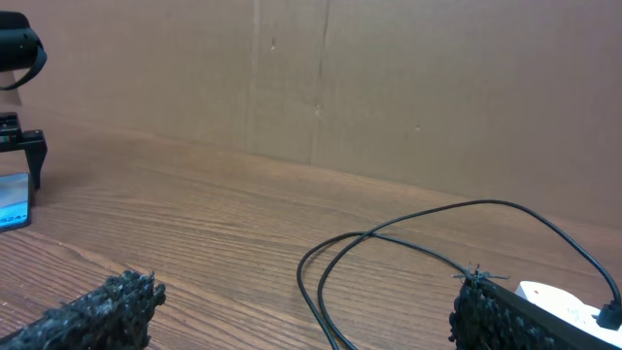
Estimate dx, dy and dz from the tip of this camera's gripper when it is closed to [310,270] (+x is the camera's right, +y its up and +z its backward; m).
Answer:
(0.003, -0.081, -0.283)

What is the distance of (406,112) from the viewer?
0.578 metres

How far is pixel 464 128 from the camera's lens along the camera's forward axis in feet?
1.838

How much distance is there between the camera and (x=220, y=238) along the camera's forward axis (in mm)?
417

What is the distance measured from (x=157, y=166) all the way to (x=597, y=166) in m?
0.771

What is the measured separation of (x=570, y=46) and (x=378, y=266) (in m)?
0.442

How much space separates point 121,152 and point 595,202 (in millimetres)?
891

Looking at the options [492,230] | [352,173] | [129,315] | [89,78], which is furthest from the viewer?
[89,78]

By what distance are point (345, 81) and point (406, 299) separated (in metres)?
0.398

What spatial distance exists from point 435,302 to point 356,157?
341 millimetres

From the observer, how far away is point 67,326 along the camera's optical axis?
0.062 meters

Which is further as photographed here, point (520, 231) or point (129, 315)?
point (520, 231)

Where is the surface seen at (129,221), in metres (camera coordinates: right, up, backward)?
(-0.245, -0.065, -0.431)

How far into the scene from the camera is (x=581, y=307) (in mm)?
322

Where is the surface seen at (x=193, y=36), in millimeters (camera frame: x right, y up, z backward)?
(-234, 281, -643)

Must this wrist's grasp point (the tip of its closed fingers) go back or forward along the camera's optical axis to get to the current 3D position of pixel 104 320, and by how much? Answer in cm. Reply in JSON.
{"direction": "back", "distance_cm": 2.3}

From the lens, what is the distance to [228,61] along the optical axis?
0.642 meters

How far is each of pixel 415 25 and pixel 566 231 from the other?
42.5 cm

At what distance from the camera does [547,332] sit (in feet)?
0.203

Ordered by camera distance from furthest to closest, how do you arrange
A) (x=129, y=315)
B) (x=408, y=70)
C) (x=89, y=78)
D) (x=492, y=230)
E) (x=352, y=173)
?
(x=89, y=78), (x=352, y=173), (x=408, y=70), (x=492, y=230), (x=129, y=315)

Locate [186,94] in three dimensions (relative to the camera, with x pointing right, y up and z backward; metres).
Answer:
(-0.271, 0.175, -0.697)

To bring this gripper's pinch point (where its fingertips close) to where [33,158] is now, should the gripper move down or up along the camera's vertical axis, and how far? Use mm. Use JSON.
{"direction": "up", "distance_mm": 54}

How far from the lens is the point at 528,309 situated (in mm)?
70

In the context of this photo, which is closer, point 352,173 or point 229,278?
point 229,278

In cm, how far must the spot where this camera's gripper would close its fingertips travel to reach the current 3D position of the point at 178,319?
26.0

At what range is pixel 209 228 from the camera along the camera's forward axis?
433 mm
